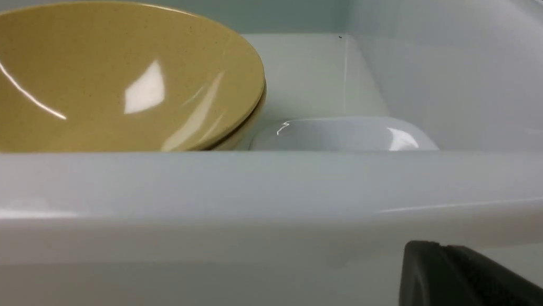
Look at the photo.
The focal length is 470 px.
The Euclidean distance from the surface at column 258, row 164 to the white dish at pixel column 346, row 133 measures 19.9 cm.
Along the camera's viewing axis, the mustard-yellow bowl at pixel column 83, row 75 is 36.7 cm out.
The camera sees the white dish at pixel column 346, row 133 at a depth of 32.7 cm.
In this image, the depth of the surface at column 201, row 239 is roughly 12.7 cm.
